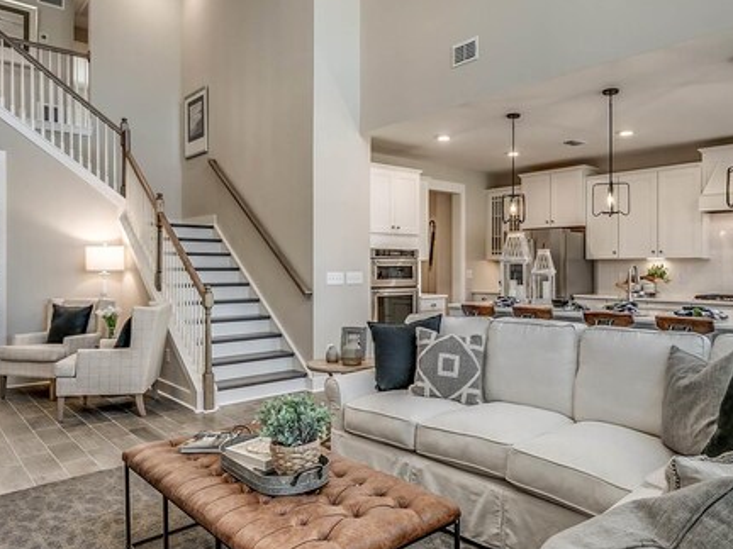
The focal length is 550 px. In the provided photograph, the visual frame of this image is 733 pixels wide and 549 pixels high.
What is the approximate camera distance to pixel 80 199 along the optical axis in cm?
679

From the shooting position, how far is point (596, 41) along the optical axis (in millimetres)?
3871

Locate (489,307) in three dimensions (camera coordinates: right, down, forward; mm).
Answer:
(1146, 300, 5068)

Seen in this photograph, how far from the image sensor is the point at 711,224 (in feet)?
20.8

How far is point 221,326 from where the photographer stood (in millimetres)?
6136

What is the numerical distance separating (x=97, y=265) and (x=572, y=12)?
570 centimetres

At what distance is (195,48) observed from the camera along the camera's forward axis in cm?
801

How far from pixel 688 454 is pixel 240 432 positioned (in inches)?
76.5

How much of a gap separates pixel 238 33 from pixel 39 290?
3922mm

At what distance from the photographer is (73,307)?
6209 millimetres

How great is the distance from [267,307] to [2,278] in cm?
289

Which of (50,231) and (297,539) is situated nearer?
(297,539)

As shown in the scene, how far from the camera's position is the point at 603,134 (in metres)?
6.07

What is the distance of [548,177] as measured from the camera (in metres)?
7.62

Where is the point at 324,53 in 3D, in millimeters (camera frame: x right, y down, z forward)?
(-431, -2347, 5756)

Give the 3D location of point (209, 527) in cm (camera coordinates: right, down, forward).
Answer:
(-52, 84, 190)

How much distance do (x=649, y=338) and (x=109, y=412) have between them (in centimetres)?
446

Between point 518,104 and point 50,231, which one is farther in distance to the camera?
point 50,231

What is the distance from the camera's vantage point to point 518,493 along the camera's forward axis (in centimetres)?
243

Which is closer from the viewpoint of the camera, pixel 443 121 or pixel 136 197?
pixel 443 121

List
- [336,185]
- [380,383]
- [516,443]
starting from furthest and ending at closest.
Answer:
1. [336,185]
2. [380,383]
3. [516,443]

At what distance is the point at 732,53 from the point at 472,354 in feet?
9.20

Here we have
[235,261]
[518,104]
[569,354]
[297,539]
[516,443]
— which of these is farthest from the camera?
[235,261]
